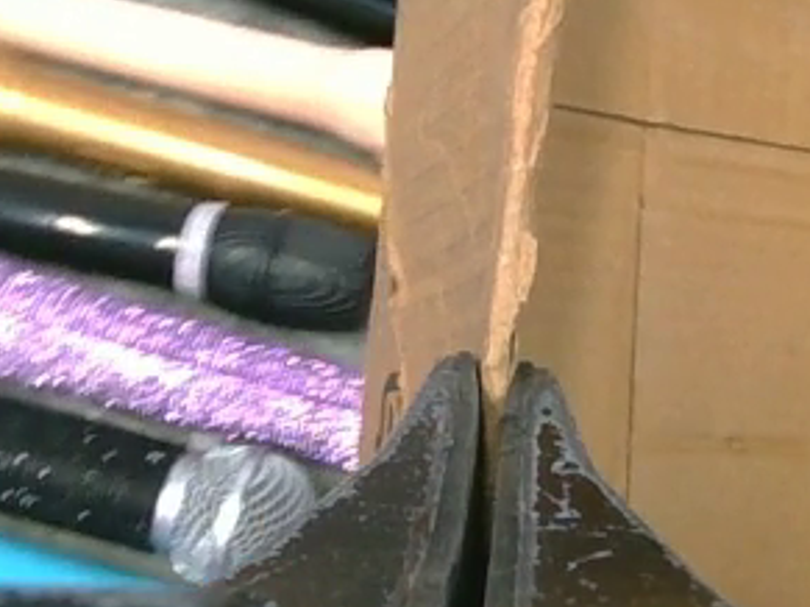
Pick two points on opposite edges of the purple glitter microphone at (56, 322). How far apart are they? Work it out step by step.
Actual size ≈ 4.1 cm
Edge pixels: (40, 389), (67, 278)
Size in the image = √((67 - 40)² + (389 - 278)²) = 114 px
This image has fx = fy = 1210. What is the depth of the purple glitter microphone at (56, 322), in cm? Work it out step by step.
Distance from the camera = focal length · actual size / size in the image = 1210 · 4.1 / 114 = 43.5 cm
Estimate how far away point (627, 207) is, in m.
0.29
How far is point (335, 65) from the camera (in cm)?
50.1
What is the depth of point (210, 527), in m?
0.39
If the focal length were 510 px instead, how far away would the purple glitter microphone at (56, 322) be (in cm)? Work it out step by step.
Distance from the camera = focal length · actual size / size in the image = 510 · 4.1 / 114 = 18.3 cm
